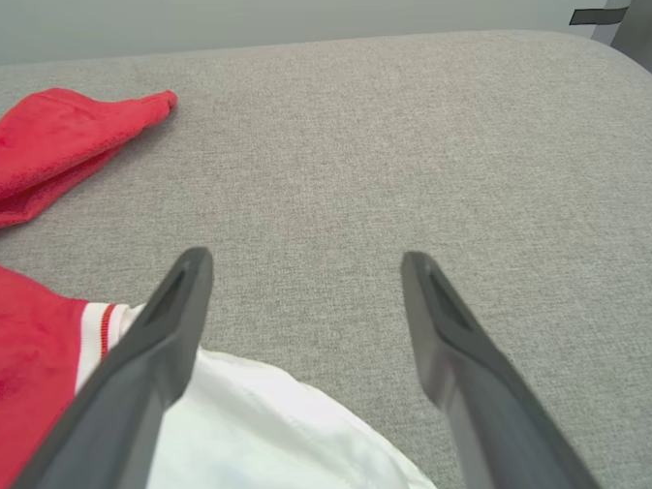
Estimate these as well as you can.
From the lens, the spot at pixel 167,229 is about 23.1 centimetres away.
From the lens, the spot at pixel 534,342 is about 20.5 centimetres away.
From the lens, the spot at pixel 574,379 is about 19.7 centimetres away.
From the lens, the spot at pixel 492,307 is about 21.4 centimetres away.
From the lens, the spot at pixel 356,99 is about 31.0 centimetres away.
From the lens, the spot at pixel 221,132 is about 28.1 centimetres away.
